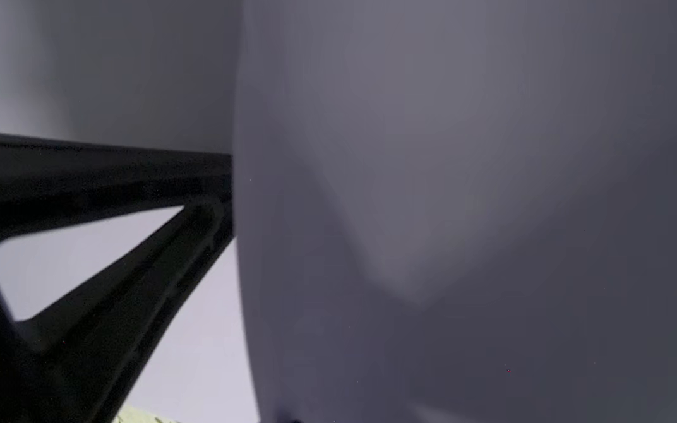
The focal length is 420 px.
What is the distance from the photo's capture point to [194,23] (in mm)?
101

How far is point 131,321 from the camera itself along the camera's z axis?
0.287 feet

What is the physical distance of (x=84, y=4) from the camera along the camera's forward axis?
11.0 centimetres

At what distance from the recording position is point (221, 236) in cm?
10.3

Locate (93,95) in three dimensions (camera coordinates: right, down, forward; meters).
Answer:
(-0.075, -0.033, 0.121)

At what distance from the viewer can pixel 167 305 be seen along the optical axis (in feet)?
0.305

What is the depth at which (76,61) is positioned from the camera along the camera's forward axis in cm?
11.8

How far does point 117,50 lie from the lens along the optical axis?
4.40 inches

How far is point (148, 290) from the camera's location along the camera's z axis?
0.300ft

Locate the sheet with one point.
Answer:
(551,93)

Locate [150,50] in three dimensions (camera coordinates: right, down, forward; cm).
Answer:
(-5.1, -4.0, 10.8)
